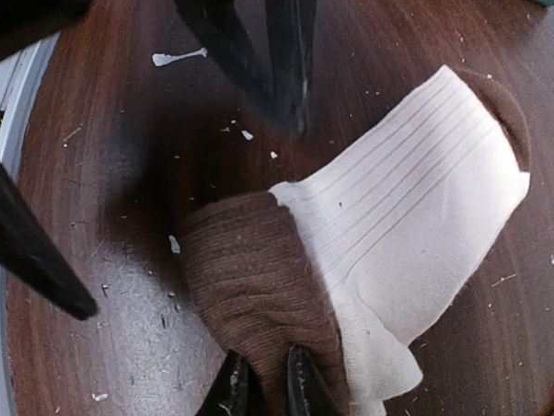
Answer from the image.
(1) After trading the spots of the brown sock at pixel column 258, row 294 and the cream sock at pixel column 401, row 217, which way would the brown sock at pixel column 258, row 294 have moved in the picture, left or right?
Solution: Right
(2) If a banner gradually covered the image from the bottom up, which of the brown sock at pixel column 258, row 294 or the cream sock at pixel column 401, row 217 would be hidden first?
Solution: The brown sock
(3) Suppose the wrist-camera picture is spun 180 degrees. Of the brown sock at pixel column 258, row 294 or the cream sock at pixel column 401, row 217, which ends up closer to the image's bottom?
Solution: The cream sock
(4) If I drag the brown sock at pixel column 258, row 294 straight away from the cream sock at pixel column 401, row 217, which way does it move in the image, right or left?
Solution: Left
